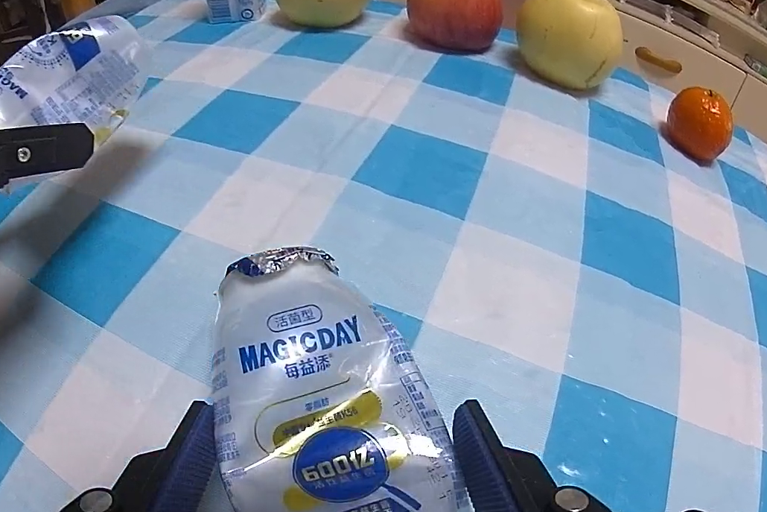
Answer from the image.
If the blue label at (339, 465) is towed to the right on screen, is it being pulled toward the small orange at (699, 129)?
Yes

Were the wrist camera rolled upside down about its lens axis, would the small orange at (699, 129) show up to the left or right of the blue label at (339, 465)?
Left

